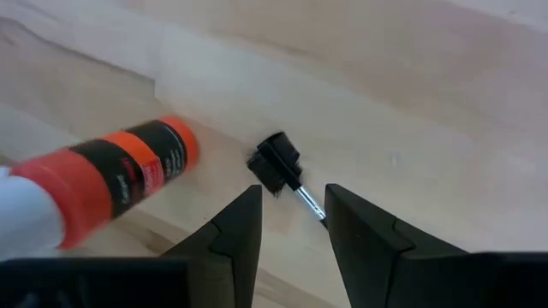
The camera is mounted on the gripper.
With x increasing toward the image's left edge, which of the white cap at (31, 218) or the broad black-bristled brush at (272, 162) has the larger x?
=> The white cap
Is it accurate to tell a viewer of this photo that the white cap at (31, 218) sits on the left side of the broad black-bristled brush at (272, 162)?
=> Yes
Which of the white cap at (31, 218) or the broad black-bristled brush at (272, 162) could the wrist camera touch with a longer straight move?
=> The broad black-bristled brush
